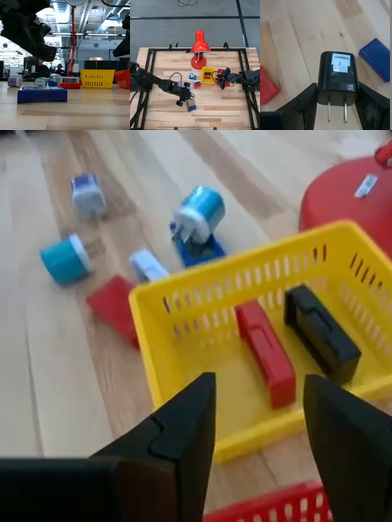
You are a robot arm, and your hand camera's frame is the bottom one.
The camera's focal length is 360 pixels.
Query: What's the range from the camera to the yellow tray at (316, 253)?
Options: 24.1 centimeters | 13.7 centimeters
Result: 24.1 centimeters
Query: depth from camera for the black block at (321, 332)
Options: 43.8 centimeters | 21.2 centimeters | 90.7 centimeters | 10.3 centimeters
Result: 21.2 centimeters
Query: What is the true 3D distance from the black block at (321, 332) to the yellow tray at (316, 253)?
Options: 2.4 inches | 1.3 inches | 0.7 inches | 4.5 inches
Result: 2.4 inches
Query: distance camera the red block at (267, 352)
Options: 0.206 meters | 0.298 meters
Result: 0.206 meters
